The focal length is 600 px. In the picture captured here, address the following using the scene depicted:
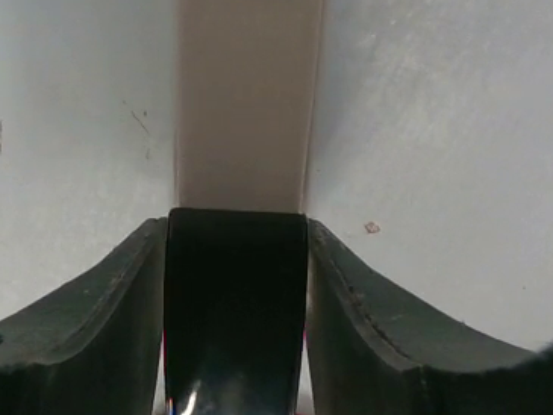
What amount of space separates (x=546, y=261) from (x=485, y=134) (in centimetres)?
4.8

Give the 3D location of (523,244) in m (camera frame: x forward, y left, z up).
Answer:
(0.173, -0.069, -0.010)

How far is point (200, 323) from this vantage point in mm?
124

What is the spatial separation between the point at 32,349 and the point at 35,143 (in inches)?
3.89

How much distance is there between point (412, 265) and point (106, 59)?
0.341ft

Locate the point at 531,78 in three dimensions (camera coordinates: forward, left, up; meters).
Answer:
(0.143, -0.061, 0.031)

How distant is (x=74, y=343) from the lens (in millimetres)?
73

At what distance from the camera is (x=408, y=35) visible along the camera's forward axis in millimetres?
137

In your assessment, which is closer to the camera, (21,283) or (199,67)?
(199,67)

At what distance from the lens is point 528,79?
0.143m

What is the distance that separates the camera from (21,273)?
0.183m

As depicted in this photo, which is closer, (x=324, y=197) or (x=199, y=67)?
(x=199, y=67)

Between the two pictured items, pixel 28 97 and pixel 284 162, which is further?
pixel 28 97

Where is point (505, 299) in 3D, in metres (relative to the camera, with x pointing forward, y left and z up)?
(0.186, -0.069, -0.027)

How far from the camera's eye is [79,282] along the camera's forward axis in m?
0.099

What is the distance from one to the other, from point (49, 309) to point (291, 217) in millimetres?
53

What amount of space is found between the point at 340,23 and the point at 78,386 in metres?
0.101

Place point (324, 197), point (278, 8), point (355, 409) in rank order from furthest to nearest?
point (324, 197)
point (278, 8)
point (355, 409)

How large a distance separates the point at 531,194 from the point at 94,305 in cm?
12.2

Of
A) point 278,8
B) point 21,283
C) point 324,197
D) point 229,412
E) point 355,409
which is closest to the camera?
point 355,409

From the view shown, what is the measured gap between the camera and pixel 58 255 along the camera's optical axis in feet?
0.585

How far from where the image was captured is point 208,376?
0.419ft

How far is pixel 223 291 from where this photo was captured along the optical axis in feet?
0.402
